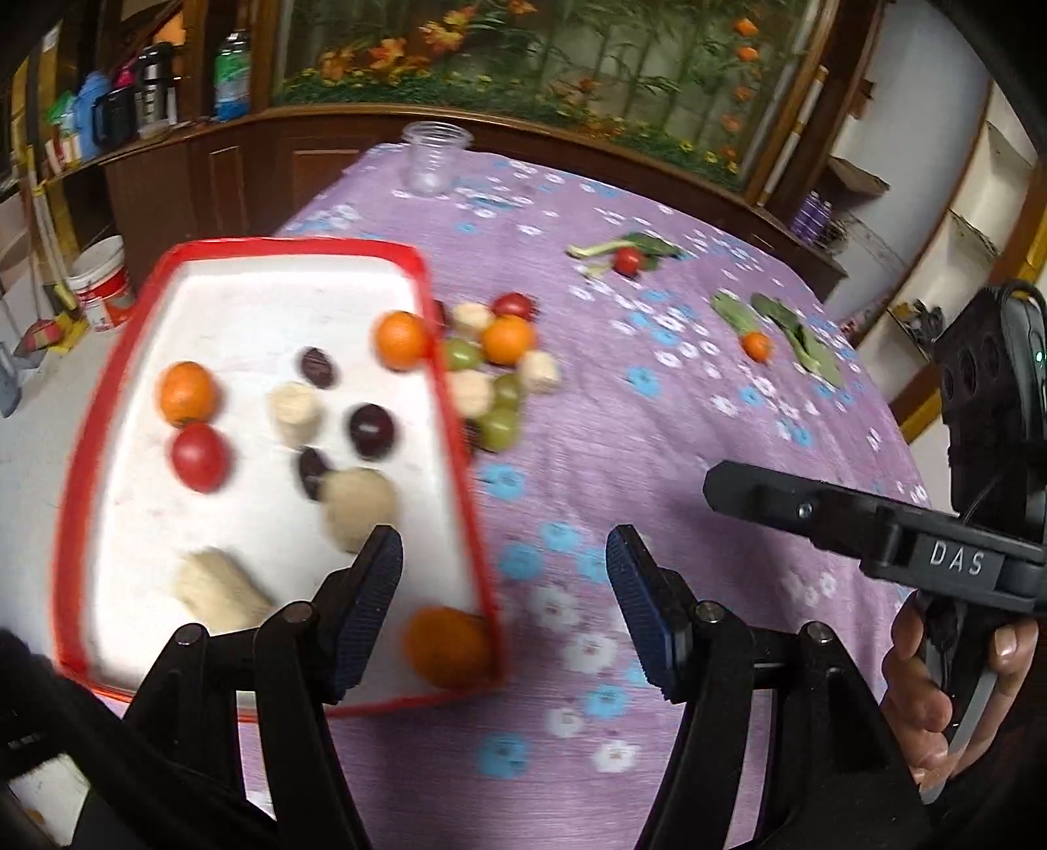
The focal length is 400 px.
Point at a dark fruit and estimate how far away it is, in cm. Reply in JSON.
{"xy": [372, 429], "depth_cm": 18.9}
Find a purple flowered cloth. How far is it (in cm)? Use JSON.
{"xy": [557, 760], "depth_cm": 13.3}
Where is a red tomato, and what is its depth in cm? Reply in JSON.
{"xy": [197, 446], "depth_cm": 14.6}
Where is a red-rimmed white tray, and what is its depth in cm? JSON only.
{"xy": [237, 308], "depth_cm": 23.1}
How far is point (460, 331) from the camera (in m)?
0.274
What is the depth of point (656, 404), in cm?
28.5
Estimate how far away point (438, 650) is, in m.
0.129
